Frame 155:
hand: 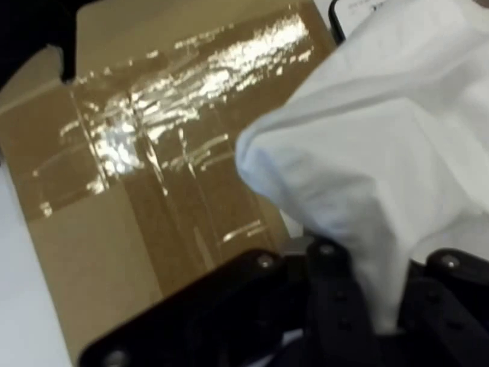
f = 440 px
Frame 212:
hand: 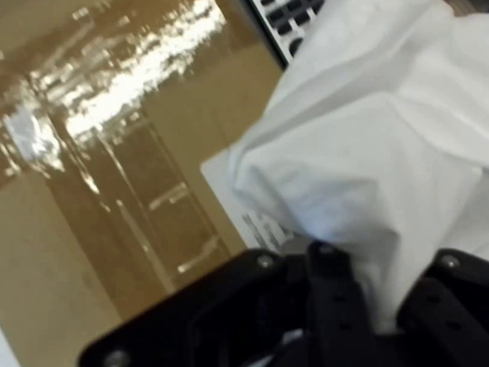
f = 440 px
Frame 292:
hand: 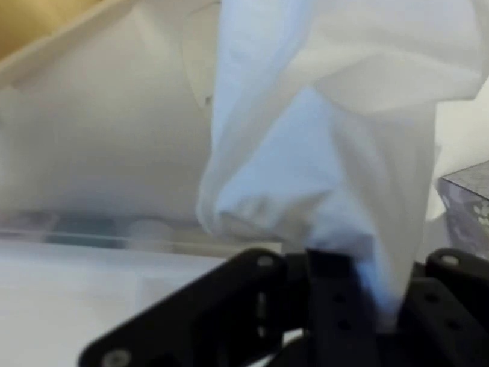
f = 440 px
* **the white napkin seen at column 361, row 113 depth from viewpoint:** 0.123 m
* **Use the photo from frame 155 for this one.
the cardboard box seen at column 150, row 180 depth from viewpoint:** 0.189 m
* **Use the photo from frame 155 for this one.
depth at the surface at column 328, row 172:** 0.122 m
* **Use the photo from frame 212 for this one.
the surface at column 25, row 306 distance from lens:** 0.178 m
